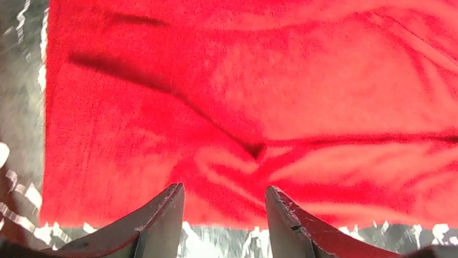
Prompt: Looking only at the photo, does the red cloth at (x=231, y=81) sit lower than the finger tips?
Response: No.

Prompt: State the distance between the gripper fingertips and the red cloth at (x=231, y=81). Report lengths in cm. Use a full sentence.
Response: From the fingertips, the distance to the red cloth comes to 9.0 centimetres.

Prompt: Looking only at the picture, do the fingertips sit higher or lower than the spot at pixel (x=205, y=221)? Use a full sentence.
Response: In the picture, the fingertips appear higher than the spot at pixel (x=205, y=221).

